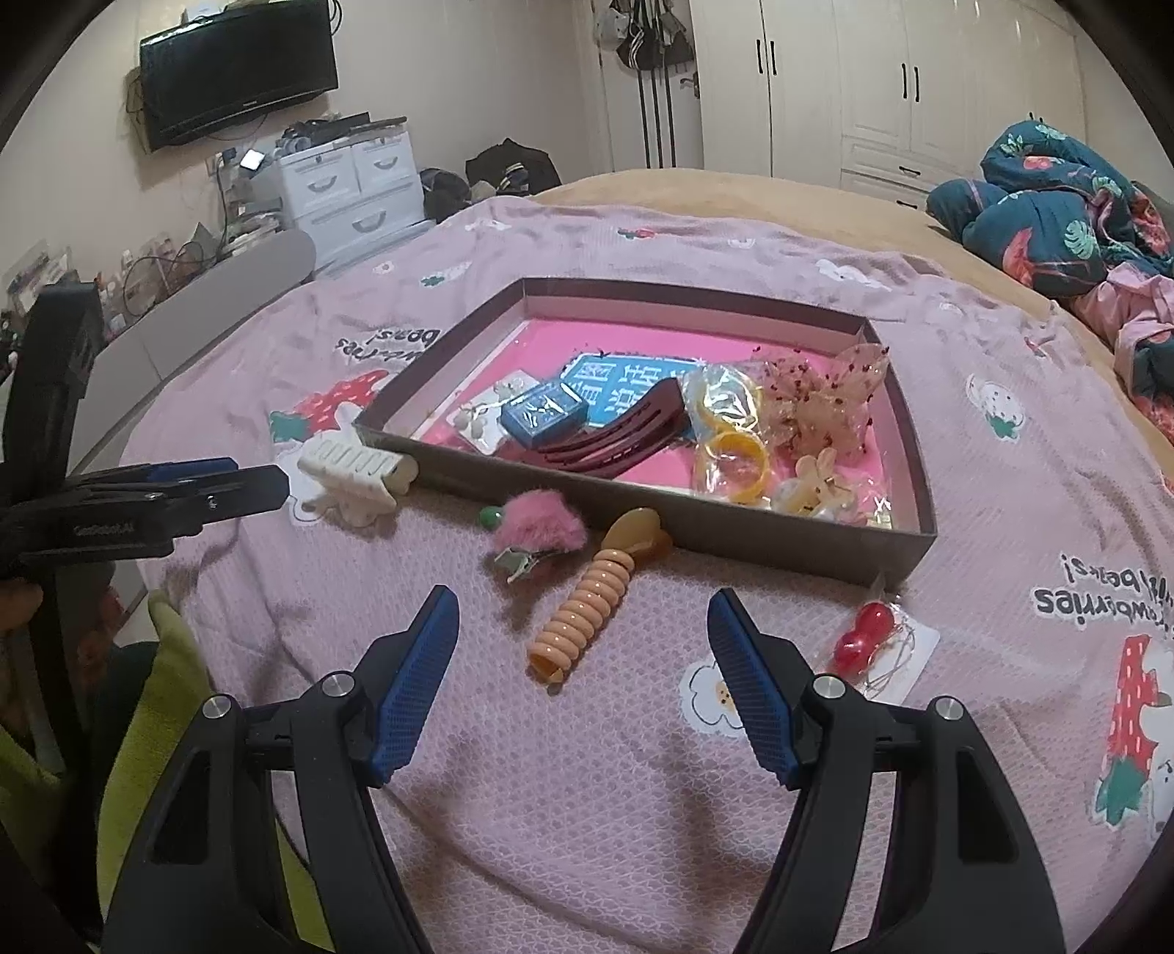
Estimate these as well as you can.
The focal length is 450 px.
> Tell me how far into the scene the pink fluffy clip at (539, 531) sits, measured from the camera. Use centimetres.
Approximately 17.9 centimetres.
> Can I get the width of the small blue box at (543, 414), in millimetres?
Approximately 45 millimetres.
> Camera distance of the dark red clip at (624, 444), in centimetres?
Approximately 24.5 centimetres.
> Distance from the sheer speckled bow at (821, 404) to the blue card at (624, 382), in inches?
Approximately 5.2 inches.
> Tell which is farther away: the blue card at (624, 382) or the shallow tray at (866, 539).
The blue card.
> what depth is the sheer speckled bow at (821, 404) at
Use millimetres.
Approximately 212 millimetres.
